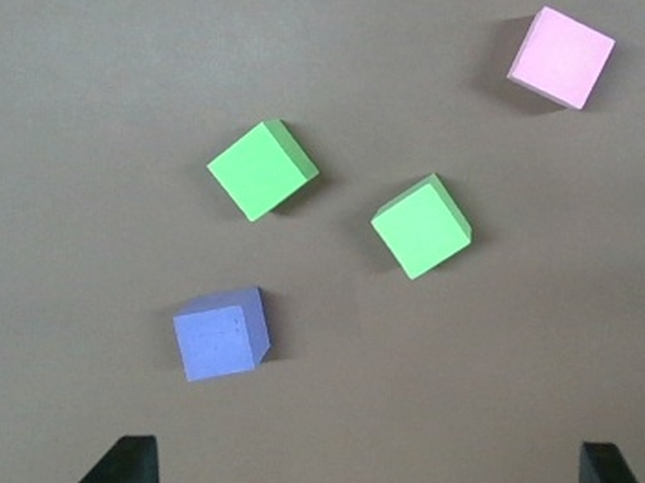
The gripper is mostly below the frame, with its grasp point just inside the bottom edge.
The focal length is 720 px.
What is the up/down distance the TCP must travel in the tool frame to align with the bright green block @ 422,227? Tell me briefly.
1.0 cm up in the wrist view.
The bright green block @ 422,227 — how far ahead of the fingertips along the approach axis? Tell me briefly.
42.4 cm or so.
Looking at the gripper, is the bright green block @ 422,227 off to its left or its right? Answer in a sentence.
That's right.
